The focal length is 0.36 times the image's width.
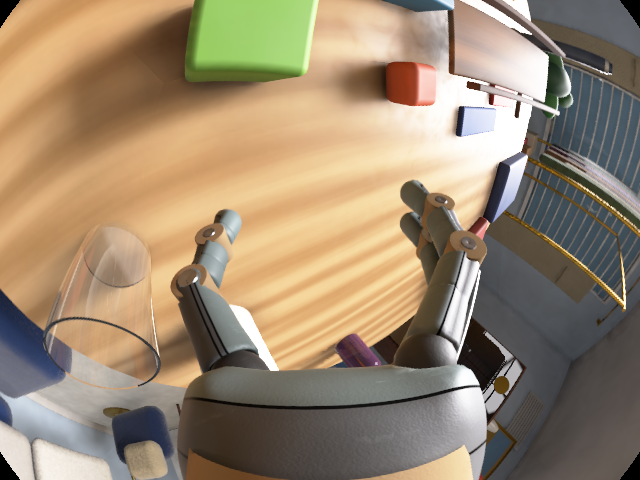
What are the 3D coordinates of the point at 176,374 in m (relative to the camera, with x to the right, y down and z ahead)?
(-0.186, 0.174, 0.223)

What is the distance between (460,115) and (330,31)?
8.56 inches

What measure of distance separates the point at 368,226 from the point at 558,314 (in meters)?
3.845

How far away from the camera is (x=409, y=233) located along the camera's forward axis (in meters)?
0.113

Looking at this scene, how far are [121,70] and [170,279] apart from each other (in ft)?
0.522

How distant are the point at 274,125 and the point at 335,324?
0.305 metres

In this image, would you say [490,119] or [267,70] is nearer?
[267,70]

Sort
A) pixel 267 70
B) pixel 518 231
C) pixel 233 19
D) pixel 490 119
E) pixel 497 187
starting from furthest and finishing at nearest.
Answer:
pixel 518 231 > pixel 497 187 > pixel 490 119 > pixel 267 70 > pixel 233 19

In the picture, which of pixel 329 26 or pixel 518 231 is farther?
pixel 518 231

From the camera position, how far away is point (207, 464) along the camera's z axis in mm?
21

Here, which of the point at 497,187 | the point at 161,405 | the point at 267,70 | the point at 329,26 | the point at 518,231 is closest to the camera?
the point at 267,70

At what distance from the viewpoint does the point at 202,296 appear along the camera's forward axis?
0.230ft

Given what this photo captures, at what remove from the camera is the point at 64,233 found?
9.1cm

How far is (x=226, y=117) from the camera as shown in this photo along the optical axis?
0.126 m

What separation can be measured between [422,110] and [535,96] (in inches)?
9.27

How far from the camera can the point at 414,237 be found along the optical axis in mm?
109

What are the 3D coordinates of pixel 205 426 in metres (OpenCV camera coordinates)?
(-0.022, 0.035, 0.030)

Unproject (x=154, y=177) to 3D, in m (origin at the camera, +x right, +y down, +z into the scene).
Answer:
(-0.107, -0.040, 0.119)

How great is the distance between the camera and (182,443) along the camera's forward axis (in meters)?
0.030

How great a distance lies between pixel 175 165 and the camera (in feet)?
0.407

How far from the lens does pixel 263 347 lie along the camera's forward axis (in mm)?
193

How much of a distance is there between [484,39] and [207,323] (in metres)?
0.332

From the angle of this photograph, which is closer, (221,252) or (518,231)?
(221,252)
